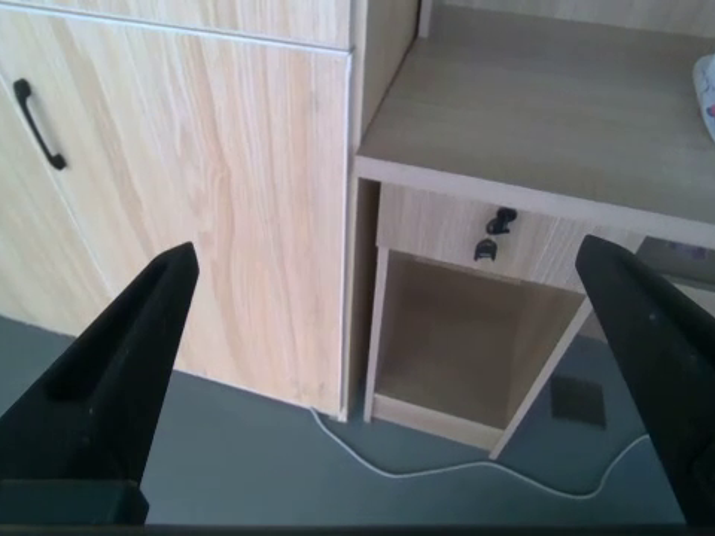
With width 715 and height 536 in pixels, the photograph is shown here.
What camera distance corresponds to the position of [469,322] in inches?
43.07

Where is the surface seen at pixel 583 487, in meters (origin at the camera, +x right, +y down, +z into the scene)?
(0.460, 0.451, 1.008)

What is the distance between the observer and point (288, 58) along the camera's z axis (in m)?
0.48

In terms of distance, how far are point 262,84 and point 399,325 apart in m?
0.68

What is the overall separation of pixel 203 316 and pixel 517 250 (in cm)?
54.5

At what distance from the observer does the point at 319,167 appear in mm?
566

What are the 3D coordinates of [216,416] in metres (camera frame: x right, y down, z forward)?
(-0.309, 0.327, 1.054)

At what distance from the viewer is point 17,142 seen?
664 millimetres

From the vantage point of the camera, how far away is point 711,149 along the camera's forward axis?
0.58 metres

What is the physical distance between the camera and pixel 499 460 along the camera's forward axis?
3.394 ft

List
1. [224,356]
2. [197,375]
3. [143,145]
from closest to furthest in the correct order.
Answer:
[143,145]
[224,356]
[197,375]

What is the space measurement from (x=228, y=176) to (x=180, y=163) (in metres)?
0.07

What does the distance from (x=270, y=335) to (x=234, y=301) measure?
92 mm

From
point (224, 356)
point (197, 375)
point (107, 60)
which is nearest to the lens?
point (107, 60)

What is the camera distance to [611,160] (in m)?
0.56

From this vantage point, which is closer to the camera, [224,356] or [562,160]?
[562,160]

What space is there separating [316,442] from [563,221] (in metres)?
0.72

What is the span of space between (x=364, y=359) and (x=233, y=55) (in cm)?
61.8

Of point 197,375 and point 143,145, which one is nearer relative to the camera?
point 143,145

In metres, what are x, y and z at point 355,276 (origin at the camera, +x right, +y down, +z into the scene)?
(-0.004, 0.014, 0.706)

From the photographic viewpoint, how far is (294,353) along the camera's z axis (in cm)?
86.8

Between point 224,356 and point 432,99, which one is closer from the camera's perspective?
point 432,99

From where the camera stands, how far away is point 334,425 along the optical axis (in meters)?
1.06
